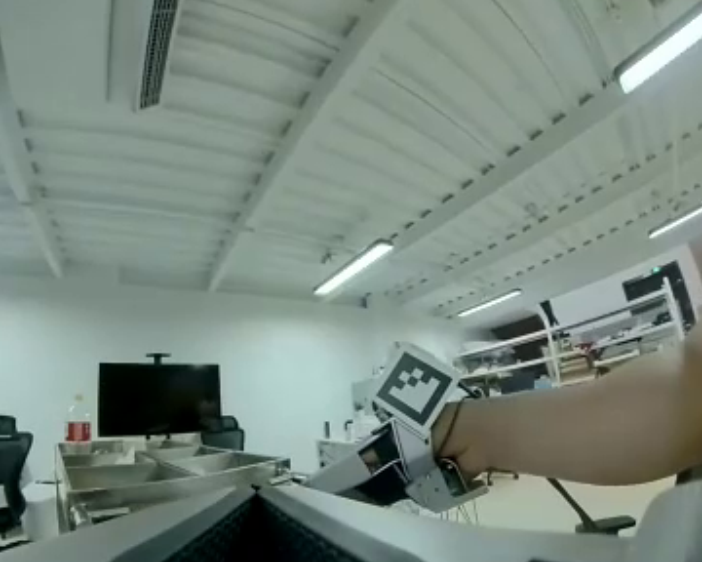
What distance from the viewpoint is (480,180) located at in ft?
9.189

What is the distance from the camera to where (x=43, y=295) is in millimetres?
2033

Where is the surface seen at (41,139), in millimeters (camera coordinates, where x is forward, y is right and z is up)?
(1199, -1882, 1077)

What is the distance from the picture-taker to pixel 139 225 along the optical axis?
7.534ft

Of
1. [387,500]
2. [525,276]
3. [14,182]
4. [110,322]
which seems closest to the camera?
[387,500]

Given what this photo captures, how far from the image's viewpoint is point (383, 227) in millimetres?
3318

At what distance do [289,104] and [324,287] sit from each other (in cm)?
211.4

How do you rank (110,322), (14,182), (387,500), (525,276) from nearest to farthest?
(387,500), (14,182), (110,322), (525,276)

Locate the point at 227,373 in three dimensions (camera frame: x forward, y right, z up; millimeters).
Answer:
(3026, -1384, -1050)

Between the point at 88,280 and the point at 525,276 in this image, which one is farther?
the point at 525,276

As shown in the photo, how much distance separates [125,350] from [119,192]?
5.472 feet

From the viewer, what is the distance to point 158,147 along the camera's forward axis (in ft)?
5.543

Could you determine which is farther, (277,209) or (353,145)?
(277,209)

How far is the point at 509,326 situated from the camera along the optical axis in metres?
5.981

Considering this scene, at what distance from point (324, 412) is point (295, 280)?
1.834m

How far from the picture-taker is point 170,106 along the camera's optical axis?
1475 millimetres

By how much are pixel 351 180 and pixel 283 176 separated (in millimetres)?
666

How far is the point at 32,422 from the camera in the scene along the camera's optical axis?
1476mm

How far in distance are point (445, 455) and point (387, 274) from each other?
4.227 m

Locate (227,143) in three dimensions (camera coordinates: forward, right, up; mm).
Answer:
(1874, -794, 987)

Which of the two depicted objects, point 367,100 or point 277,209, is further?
point 277,209

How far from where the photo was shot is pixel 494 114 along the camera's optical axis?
2.115m

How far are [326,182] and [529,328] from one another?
516.2 centimetres
